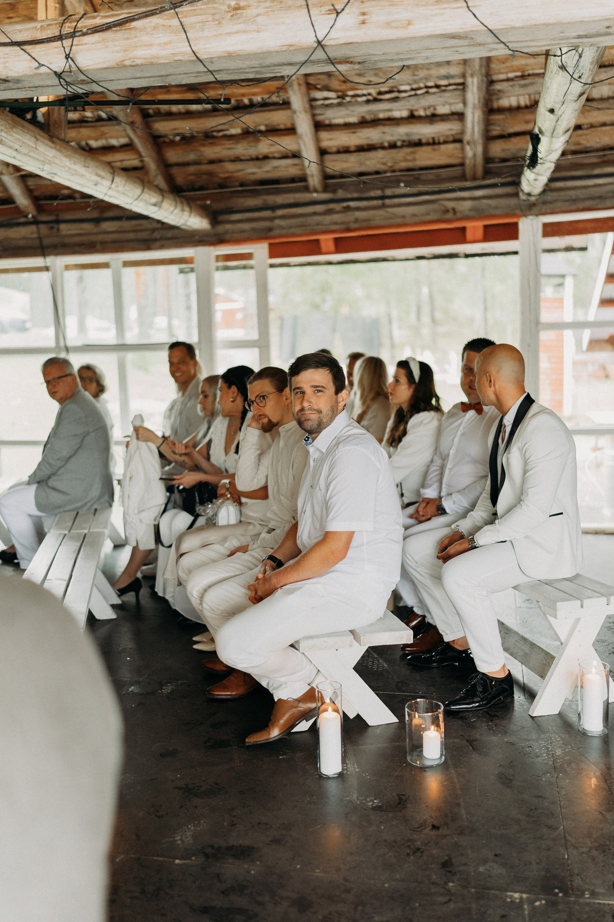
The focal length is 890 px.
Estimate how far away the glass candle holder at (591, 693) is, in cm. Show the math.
Endpoints: (594, 660), (592, 735)
Real size ≈ 24.0 cm
Size in pixels = √((594 - 592)² + (735 - 660)²) = 75 px
Depth = focal length · real size / size in pixels = 890 · 24.0 / 75 = 284.8 cm
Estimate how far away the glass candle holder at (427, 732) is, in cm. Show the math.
Endpoints: (424, 698), (423, 767)
Real size ≈ 20.6 cm
Size in pixels = √((424 - 423)² + (767 - 698)²) = 69 px
Depth = focal length · real size / size in pixels = 890 · 20.6 / 69 = 265.7 cm
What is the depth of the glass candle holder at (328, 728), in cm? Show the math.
Endpoints: (328, 680), (330, 776)
Real size ≈ 28.4 cm
Size in pixels = √((330 - 328)² + (776 - 680)²) = 96 px
Depth = focal length · real size / size in pixels = 890 · 28.4 / 96 = 263.3 cm
